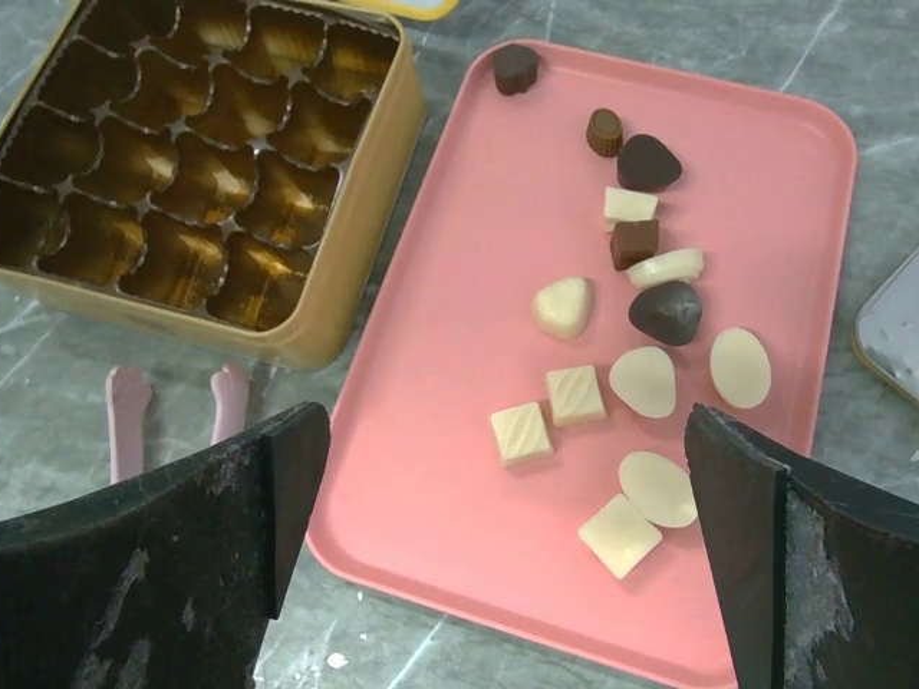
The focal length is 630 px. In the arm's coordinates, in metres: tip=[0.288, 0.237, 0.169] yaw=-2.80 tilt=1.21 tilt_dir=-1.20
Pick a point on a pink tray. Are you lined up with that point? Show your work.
Pink tray: at (444, 530)
Where the gripper would land, going straight down: (539, 489)
Error right in the image ~ -0.045 m
Error up in the image ~ -0.019 m
Image right, in the arm's axes = (cos(yaw), sin(yaw)) = (cos(-2.80), sin(-2.80)) = (-0.942, -0.335)
Image up, in the arm's axes = (-sin(yaw), cos(yaw)) = (0.335, -0.942)
Move = error right * image right + error up * image up = -0.045 * (-0.942, -0.335) + (-0.019) * (0.335, -0.942) = (0.036, 0.033) m
New position = tip + move = (0.288, 0.237) + (0.036, 0.033) = (0.324, 0.270) m
Distance to move = sqrt(0.036**2 + 0.033**2) = 0.049 m
Lined up (within 0.02 m)? 0.049 >= 0.02, so no
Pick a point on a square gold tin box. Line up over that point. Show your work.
Square gold tin box: at (177, 201)
Where the gripper would land, going straight down: (539, 489)
Error right in the image ~ -0.186 m
Error up in the image ~ 0.143 m
Image right, in the arm's axes = (cos(yaw), sin(yaw)) = (cos(-2.80), sin(-2.80)) = (-0.942, -0.335)
Image up, in the arm's axes = (-sin(yaw), cos(yaw)) = (0.335, -0.942)
Move = error right * image right + error up * image up = -0.186 * (-0.942, -0.335) + 0.143 * (0.335, -0.942) = (0.223, -0.072) m
New position = tip + move = (0.288, 0.237) + (0.223, -0.072) = (0.511, 0.165) m
Distance to move = sqrt(0.223**2 + (-0.072)**2) = 0.234 m
Lined up already (within 0.02 m)? 0.234 >= 0.02, so no
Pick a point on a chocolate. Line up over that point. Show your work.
Chocolate: at (646, 165)
Where the gripper would land, going straight down: (539, 489)
Error right in the image ~ 0.058 m
Error up in the image ~ 0.165 m
Image right, in the arm's axes = (cos(yaw), sin(yaw)) = (cos(-2.80), sin(-2.80)) = (-0.942, -0.335)
Image up, in the arm's axes = (-sin(yaw), cos(yaw)) = (0.335, -0.942)
Move = error right * image right + error up * image up = 0.058 * (-0.942, -0.335) + 0.165 * (0.335, -0.942) = (0.001, -0.175) m
New position = tip + move = (0.288, 0.237) + (0.001, -0.175) = (0.289, 0.062) m
Distance to move = sqrt(0.001**2 + (-0.175)**2) = 0.175 m
Lined up already (within 0.02 m)? 0.175 >= 0.02, so no
